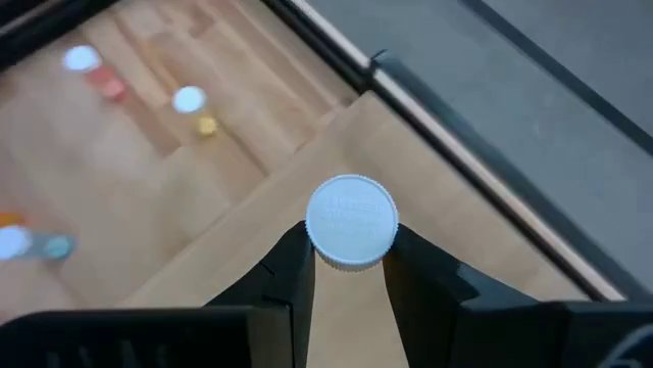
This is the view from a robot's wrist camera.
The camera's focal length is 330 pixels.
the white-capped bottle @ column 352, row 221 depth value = 98 mm.
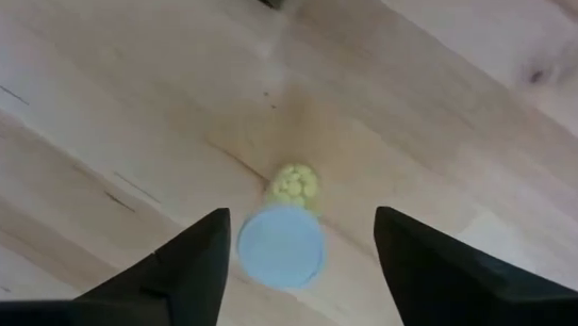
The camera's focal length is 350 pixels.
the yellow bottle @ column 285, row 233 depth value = 103 mm.
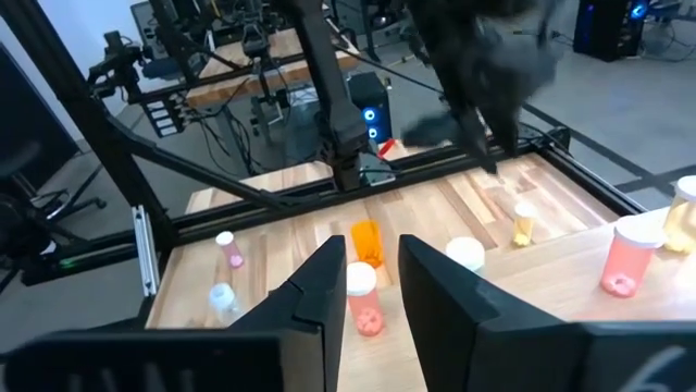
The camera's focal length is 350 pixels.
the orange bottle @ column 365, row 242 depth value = 520 mm.
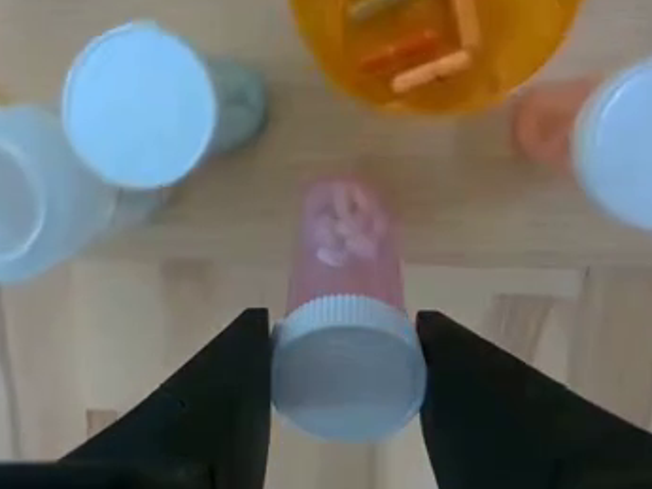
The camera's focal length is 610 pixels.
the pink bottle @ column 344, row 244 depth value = 115 mm.
